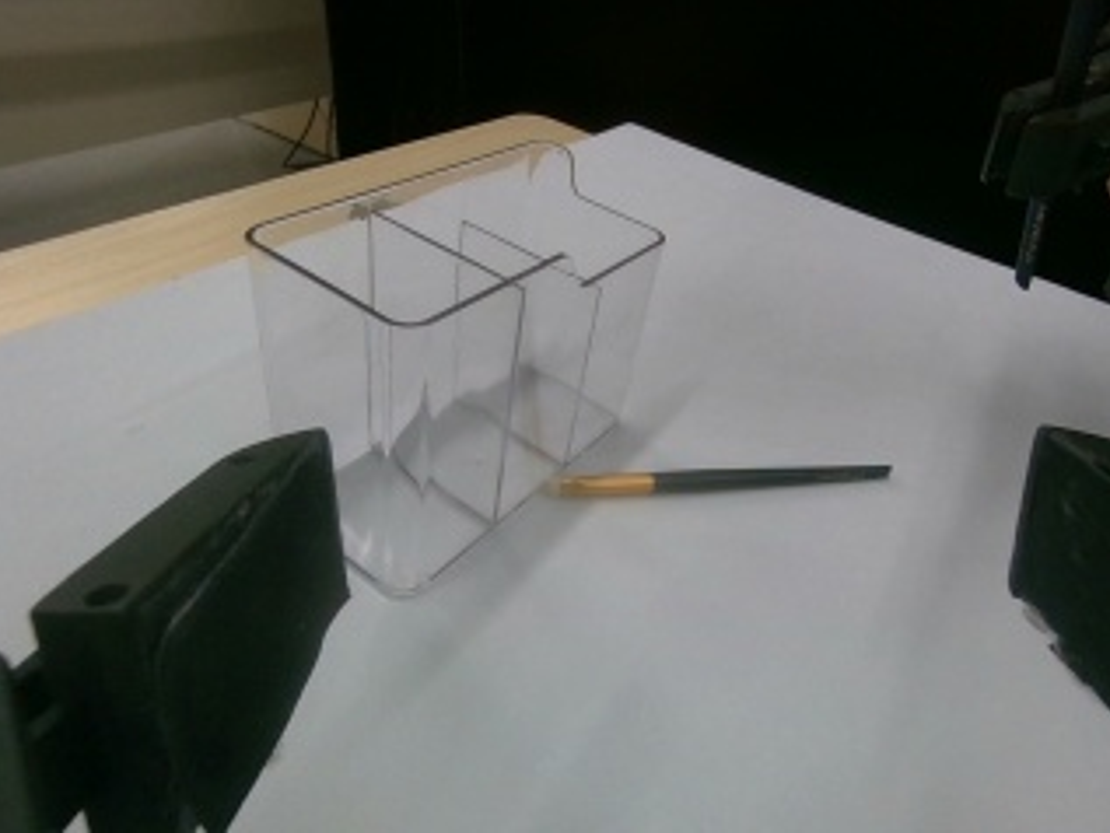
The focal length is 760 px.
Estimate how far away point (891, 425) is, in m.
0.349
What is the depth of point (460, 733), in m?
0.202
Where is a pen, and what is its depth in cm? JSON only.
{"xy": [702, 477], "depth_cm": 29.0}
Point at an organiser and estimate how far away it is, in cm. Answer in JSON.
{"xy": [386, 334], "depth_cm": 17.2}
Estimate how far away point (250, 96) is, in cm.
134.3
